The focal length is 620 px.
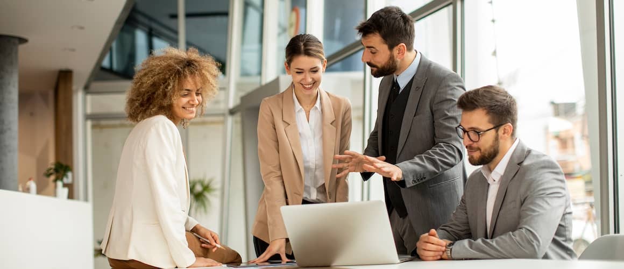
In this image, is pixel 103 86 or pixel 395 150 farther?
pixel 103 86

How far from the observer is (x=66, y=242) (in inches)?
249

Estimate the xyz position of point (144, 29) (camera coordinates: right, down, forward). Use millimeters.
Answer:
(-3044, -1917, 11219)

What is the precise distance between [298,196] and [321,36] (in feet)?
13.1

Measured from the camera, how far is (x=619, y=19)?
2.82 metres

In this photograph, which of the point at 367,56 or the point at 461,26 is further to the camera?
the point at 461,26

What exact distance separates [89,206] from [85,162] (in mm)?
3097

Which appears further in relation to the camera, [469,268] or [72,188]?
[72,188]

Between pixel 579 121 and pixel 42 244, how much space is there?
13.8 ft

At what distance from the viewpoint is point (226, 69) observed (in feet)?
34.3

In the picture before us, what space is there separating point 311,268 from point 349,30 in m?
4.43

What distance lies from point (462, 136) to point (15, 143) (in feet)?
23.3

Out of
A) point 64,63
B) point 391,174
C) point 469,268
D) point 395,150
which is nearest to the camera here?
point 469,268

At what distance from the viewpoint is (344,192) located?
2.84 meters

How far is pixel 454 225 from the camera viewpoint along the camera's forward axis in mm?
2383

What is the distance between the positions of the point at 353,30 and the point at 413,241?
380 cm

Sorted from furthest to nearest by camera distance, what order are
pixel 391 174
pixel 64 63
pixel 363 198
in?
1. pixel 64 63
2. pixel 363 198
3. pixel 391 174

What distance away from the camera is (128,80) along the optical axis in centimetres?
1127

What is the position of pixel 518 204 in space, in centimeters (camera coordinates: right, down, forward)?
(71, 24, 211)

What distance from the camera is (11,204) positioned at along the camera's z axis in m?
4.32

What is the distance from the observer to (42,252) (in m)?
5.04

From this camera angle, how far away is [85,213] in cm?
802

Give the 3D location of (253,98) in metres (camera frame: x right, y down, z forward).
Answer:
(-0.72, -0.44, 7.55)
